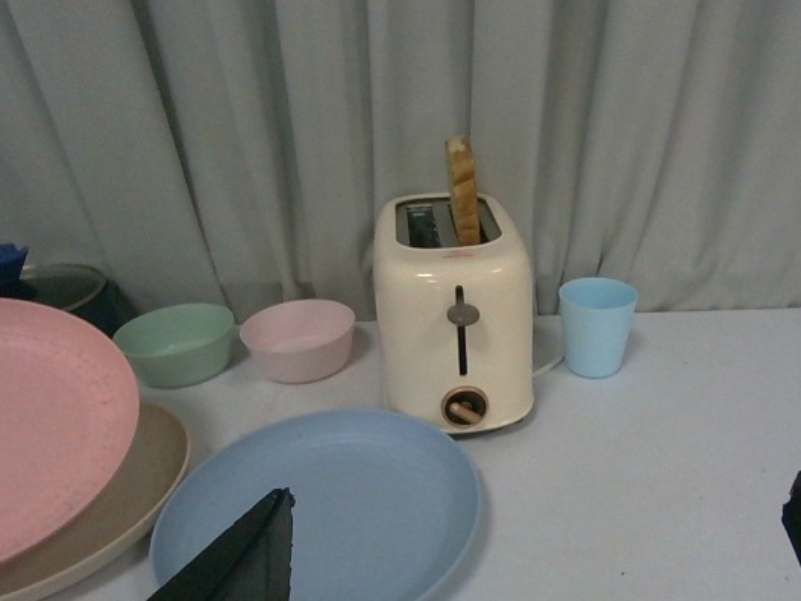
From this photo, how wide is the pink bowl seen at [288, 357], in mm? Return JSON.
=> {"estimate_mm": 111}
